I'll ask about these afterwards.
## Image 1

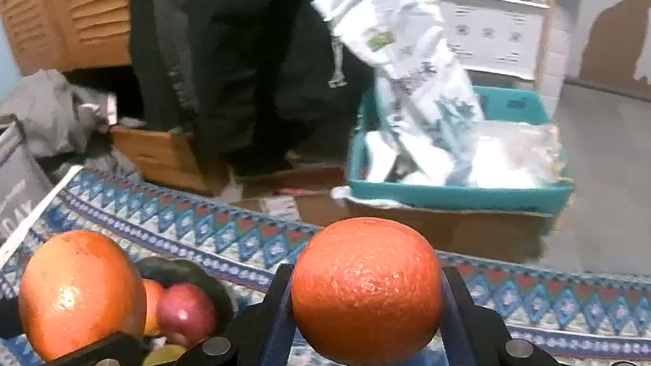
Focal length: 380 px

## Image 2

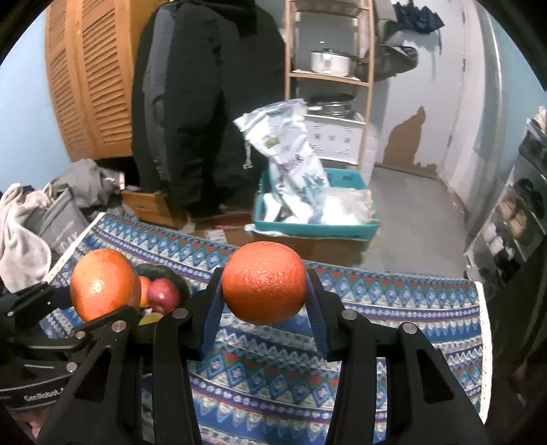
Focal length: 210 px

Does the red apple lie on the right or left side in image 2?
left
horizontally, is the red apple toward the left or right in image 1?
left
